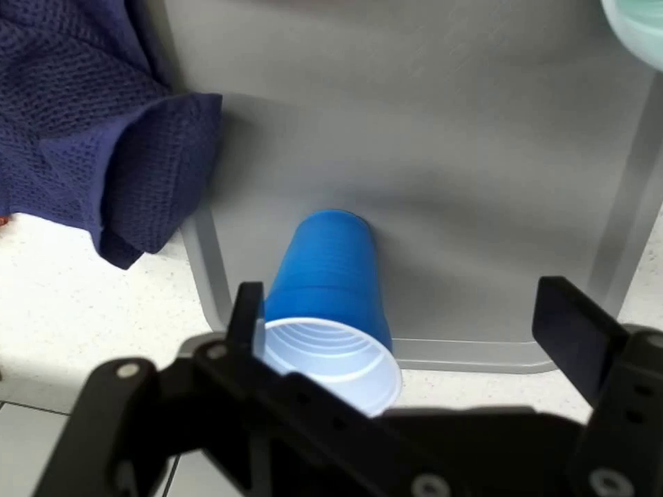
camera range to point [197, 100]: 25 cm.
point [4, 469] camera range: 48 cm.
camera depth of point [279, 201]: 35 cm.
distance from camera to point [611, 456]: 8 cm.
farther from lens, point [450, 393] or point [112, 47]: Point [450, 393].
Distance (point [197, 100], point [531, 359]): 32 cm.
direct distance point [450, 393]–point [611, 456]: 40 cm.
